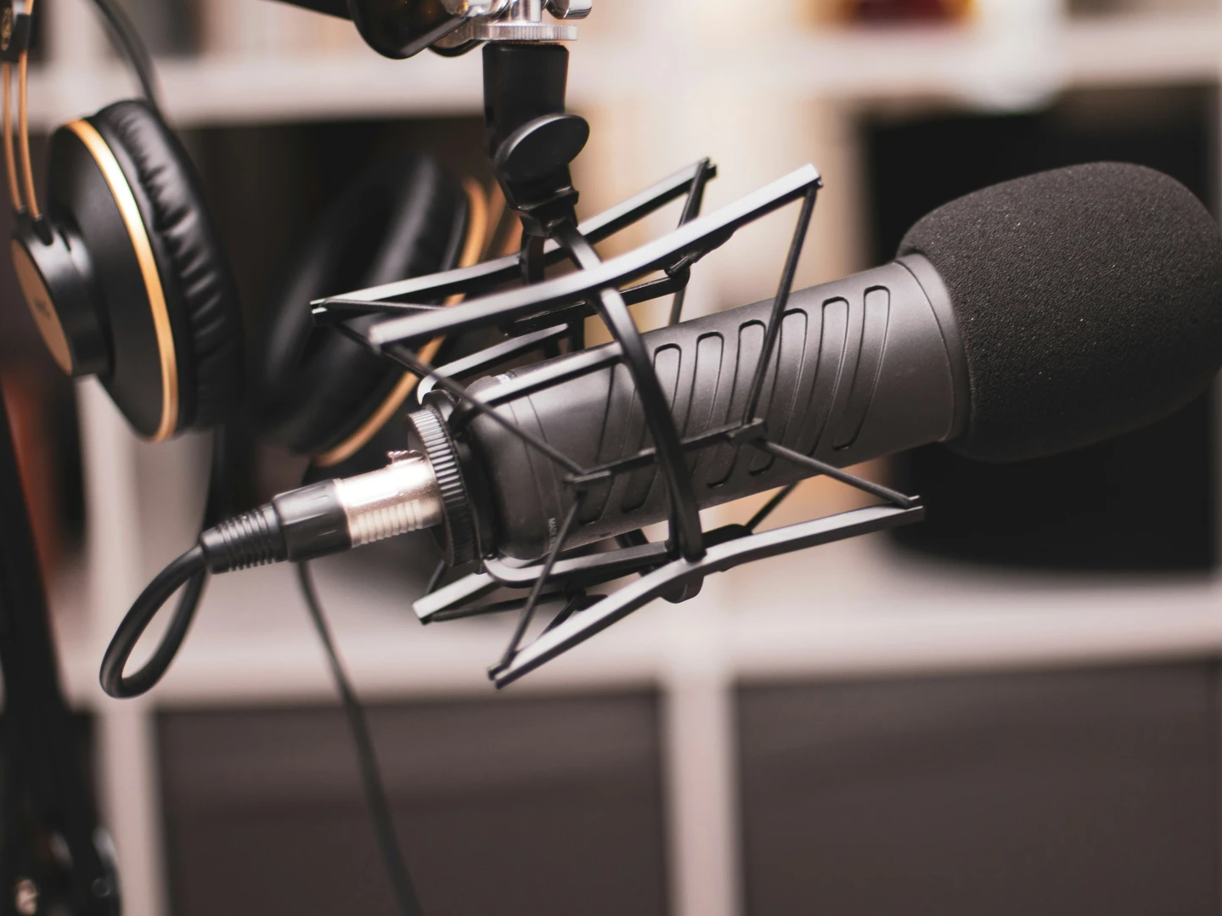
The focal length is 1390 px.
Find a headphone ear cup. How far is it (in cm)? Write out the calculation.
Location: (153, 266)
Endpoints: (104, 107), (197, 426)
Size in pixels = √((197 - 104)² + (426 - 107)²) = 332 px
Actual size ≈ 9.9 cm
Depth = focal length · actual size / size in pixels = 1390 · 9.9 / 332 = 41.4 cm
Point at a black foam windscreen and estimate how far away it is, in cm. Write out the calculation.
Location: (1078, 302)
Endpoints: (967, 358), (1219, 235)
Size in pixels = √((1219 - 967)² + (358 - 235)²) = 280 px
Actual size ≈ 7.6 cm
Depth = focal length · actual size / size in pixels = 1390 · 7.6 / 280 = 37.7 cm
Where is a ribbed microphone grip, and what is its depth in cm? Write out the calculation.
Location: (706, 376)
Endpoints: (482, 476), (948, 340)
Size in pixels = √((948 - 482)² + (476 - 340)²) = 485 px
Actual size ≈ 11.9 cm
Depth = focal length · actual size / size in pixels = 1390 · 11.9 / 485 = 34.1 cm
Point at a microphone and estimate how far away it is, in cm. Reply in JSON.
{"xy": [837, 379], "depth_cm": 34.6}
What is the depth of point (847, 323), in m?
0.350
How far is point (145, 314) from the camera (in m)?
0.404
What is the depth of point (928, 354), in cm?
35.7
